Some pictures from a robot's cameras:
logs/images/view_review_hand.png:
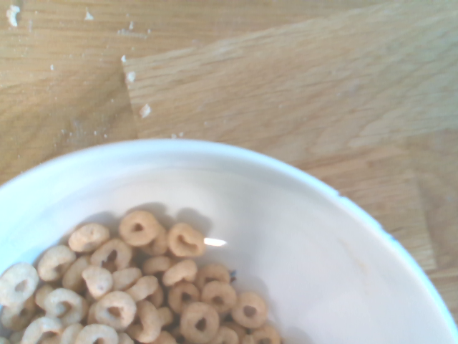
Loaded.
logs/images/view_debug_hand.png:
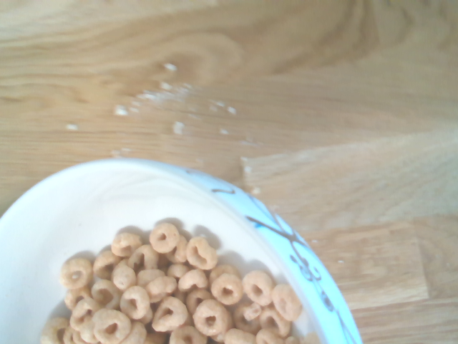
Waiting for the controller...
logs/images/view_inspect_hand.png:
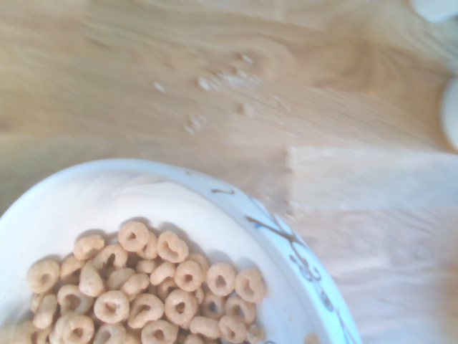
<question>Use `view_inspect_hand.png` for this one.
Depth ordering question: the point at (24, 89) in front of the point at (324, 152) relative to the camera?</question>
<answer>Yes.</answer>
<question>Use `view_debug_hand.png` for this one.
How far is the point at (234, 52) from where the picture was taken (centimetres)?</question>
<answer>It's 27.5 centimeters away.</answer>
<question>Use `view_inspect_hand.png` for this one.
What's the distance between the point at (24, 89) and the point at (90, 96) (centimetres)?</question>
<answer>I get 3.5 centimeters.</answer>
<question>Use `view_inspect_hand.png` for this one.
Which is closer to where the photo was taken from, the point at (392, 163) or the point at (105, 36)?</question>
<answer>It's the point at (105, 36).</answer>
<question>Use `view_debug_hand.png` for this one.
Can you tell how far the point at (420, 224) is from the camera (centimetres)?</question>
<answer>Roughly 26.6 centimeters.</answer>
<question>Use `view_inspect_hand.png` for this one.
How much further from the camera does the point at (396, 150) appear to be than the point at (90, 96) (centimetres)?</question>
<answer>Estimated 12.6 centimeters.</answer>
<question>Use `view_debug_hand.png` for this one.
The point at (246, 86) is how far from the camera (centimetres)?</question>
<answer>Somewhere near 27.3 centimeters.</answer>
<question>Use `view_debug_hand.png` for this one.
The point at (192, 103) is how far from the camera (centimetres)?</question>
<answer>That's 27.4 centimeters.</answer>
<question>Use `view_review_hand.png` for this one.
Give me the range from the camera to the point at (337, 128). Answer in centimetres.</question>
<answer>About 16.1 centimeters.</answer>
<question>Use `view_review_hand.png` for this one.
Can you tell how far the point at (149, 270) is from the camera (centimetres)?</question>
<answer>Approximately 15.4 centimeters.</answer>
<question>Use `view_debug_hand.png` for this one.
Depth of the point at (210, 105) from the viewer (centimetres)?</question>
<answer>27.3 centimeters.</answer>
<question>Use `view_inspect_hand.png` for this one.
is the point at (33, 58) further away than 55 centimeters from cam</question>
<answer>No.</answer>
